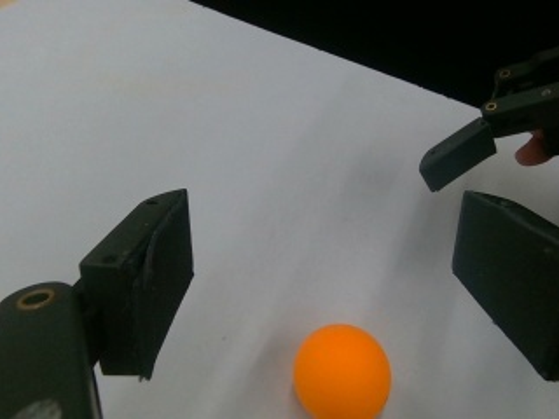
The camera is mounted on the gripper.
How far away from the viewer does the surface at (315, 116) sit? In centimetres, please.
29.1 cm
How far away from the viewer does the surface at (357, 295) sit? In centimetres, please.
20.3 cm
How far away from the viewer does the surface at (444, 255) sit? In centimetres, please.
22.7 cm
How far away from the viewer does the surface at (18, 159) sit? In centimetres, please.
22.8 cm
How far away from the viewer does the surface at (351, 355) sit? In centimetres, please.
14.7 cm
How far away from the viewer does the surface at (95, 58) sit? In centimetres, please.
29.7 cm
